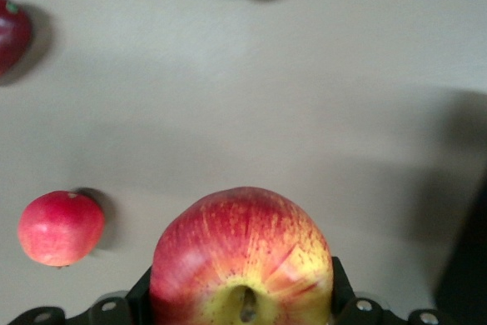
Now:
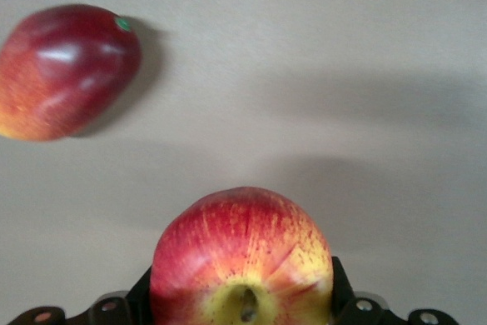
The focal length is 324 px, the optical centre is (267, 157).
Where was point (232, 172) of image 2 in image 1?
[100, 117]
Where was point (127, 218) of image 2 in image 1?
[34, 148]
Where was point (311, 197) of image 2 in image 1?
[152, 138]
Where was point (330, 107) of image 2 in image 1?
[159, 73]
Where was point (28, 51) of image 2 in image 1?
out of view
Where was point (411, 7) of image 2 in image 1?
[206, 6]
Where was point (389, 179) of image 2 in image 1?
[201, 127]
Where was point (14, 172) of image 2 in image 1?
out of view
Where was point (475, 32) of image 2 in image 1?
[248, 25]
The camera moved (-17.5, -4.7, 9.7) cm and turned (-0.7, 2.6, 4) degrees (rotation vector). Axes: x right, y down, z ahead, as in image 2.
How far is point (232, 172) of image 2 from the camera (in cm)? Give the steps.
Match in image 1: (100, 117)
Lens distortion: small
With the camera's turn undone = (100, 117) rotated by (0.7, -2.6, -4) degrees = (78, 125)
Parallax in x = 78 - 232 = -154 px
Pixels from centre = 78 - 267 = -189 px
Depth = (focal length × move right - pixels from centre × move ahead) / parallax = (324 × (-17.5) - (-189) × 9.7) / (-154) = (-5670 - (-1833.3)) / (-154) = -3836.7 / (-154) = 24.9 cm
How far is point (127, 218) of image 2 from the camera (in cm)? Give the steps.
Match in image 1: (34, 148)
Lens distortion: small
With the camera's turn undone = (34, 148) rotated by (0.7, -2.6, -4) degrees = (11, 161)
Parallax in x = 11 - 127 = -116 px
Pixels from centre = 11 - 267 = -256 px
Depth = (focal length × move right - pixels from centre × move ahead) / parallax = (324 × (-17.5) - (-256) × 9.7) / (-116) = (-5670 - (-2483.2)) / (-116) = -3186.8 / (-116) = 27.5 cm
